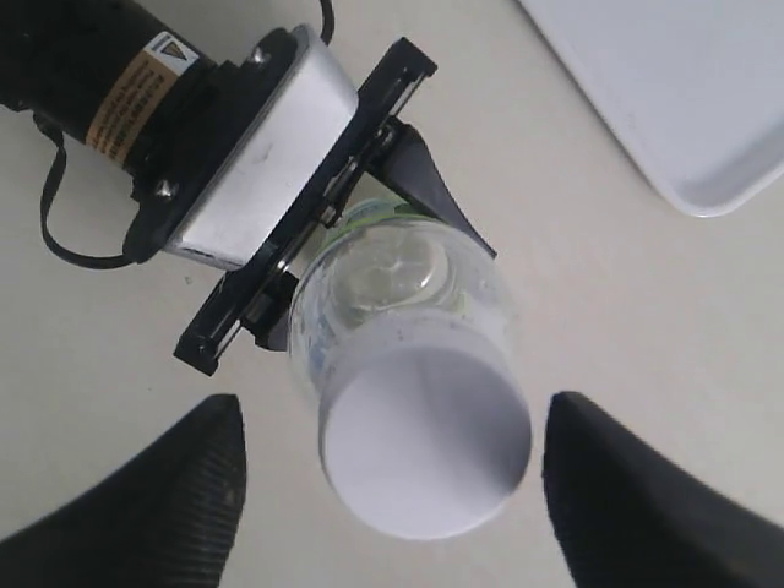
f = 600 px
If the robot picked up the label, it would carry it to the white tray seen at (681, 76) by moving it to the right in the frame.
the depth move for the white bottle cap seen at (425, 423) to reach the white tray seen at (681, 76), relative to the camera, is farther
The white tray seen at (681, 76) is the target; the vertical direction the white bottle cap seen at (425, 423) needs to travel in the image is up.
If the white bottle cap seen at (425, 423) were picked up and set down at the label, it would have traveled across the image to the left.
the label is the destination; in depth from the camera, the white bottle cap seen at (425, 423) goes farther
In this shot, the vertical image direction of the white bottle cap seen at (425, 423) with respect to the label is down.
